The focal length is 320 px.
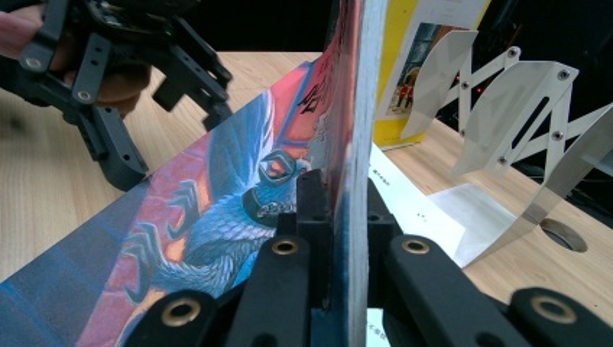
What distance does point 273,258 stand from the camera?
67mm

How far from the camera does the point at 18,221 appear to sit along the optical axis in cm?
22.1

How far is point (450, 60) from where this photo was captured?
371 mm

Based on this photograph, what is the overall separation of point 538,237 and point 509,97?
0.155m

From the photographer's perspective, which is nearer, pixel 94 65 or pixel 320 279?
pixel 320 279

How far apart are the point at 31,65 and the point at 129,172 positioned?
7.5 cm

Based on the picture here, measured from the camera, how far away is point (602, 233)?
37.0 centimetres

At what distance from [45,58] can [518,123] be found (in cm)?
41.8

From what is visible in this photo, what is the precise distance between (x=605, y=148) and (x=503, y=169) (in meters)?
0.115

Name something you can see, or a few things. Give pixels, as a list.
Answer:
- book (217, 210)

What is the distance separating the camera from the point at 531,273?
0.953 ft

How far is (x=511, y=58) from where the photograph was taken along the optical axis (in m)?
0.341

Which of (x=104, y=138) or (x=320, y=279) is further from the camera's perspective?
(x=104, y=138)

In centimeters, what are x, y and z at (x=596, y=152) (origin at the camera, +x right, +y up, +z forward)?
(23.2, 1.7, 25.0)

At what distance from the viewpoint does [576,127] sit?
302 mm

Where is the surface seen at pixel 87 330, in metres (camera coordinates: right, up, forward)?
(-0.118, -0.085, 0.169)

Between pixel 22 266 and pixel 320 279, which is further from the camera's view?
pixel 22 266

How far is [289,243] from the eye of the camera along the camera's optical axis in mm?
72
